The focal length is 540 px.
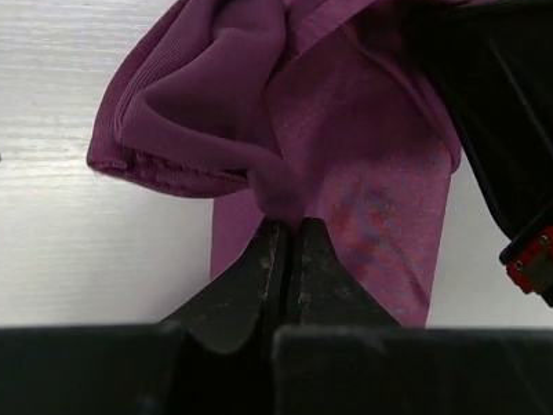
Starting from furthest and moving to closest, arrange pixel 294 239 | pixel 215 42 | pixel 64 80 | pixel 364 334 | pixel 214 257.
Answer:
pixel 214 257 > pixel 64 80 > pixel 215 42 > pixel 294 239 > pixel 364 334

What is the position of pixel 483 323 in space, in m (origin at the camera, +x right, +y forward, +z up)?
(0.094, 0.242, -0.052)

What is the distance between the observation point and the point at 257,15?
0.517 ft

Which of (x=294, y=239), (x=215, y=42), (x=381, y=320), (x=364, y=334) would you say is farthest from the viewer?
(x=215, y=42)

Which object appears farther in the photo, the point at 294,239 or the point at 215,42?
the point at 215,42

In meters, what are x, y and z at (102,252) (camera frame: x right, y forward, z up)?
(-0.065, 0.210, -0.017)

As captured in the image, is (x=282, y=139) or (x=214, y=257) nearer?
(x=282, y=139)

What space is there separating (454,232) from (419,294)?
0.029 meters

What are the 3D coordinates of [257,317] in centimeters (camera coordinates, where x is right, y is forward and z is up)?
(-0.3, 8.2, -1.6)

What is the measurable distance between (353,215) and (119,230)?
0.087m

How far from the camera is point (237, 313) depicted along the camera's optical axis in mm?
85

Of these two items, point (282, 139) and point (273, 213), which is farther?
point (282, 139)

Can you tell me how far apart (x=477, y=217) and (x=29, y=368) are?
205 mm

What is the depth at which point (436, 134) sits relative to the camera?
0.187 meters

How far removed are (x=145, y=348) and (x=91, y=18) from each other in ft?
0.525

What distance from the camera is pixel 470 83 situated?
0.483 ft

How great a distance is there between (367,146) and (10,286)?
14.4 centimetres

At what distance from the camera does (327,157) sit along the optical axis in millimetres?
188

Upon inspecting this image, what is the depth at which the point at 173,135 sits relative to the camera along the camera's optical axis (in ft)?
0.398

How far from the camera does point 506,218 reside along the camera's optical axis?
13.4 cm

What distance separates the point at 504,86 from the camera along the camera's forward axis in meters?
0.136

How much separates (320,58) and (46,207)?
0.111m

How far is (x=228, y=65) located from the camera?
14.3 cm
